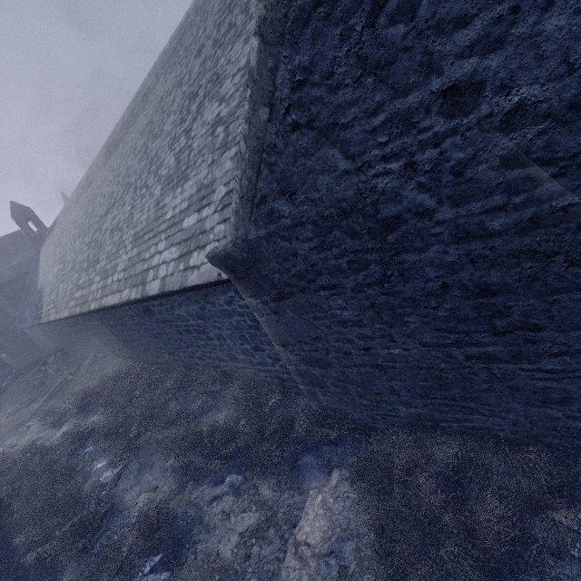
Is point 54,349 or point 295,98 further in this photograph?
point 54,349

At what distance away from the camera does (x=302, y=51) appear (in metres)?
1.96

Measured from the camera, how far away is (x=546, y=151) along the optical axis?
1.67m

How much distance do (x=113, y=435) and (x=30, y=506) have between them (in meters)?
1.75

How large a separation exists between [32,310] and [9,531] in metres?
21.3

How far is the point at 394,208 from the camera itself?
2.26 meters

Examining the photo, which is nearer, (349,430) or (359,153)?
(359,153)

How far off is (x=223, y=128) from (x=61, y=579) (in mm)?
7624

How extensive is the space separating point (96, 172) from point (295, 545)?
1950 centimetres

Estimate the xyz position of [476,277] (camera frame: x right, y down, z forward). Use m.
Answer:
(1.45, -0.10, 2.26)

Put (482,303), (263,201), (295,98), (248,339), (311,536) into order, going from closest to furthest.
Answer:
(295,98)
(482,303)
(263,201)
(311,536)
(248,339)

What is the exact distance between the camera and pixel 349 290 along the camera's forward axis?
2930 millimetres

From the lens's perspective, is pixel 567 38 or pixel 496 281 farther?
pixel 496 281

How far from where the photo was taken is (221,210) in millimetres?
4750

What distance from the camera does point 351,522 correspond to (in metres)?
3.38

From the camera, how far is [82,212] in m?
16.4

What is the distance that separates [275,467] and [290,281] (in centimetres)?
296

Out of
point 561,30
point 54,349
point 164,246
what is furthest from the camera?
point 54,349

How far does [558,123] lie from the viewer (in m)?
1.58

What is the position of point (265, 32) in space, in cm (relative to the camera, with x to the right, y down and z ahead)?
(-17, -181, 204)

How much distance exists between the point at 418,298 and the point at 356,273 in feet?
1.96

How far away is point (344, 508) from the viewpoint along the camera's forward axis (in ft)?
11.4

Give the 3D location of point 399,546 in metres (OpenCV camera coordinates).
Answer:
(1.06, 2.48, 2.82)
